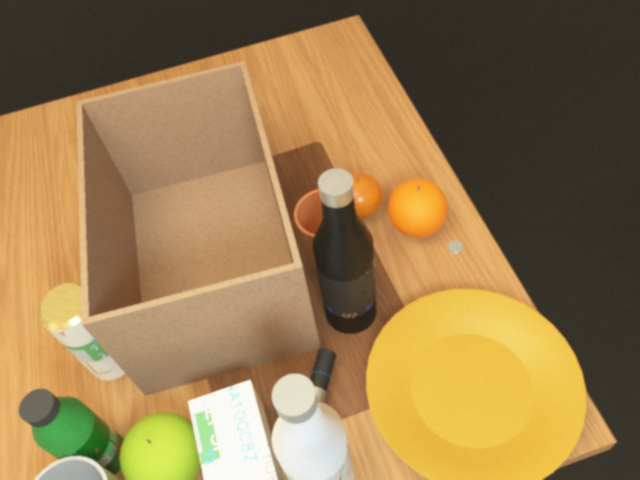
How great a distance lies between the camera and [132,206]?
83.3 centimetres

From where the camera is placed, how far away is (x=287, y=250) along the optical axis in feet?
2.528

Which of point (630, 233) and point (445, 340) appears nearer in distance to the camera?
point (445, 340)

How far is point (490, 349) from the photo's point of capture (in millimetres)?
669

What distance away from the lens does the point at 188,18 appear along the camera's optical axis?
8.008ft

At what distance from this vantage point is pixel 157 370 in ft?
2.108

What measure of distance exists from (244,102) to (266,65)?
24.0cm

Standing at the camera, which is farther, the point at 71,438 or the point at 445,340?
the point at 445,340

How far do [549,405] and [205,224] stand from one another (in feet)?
1.514

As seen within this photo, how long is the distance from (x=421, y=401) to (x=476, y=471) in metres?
0.087

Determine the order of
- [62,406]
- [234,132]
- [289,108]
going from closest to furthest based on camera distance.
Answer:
[62,406] < [234,132] < [289,108]

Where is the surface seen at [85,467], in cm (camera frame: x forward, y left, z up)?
(58.3, 22.1, -21.4)

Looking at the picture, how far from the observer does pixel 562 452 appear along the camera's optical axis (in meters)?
0.585

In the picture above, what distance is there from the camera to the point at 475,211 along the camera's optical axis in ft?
2.564

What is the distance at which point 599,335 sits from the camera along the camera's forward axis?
1523 mm

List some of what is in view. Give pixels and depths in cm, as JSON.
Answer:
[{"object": "bottle", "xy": [308, 433], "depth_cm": 44.9}]

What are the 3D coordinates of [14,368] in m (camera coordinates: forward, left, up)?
(0.718, 0.354, -0.149)

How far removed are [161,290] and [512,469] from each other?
44.0cm
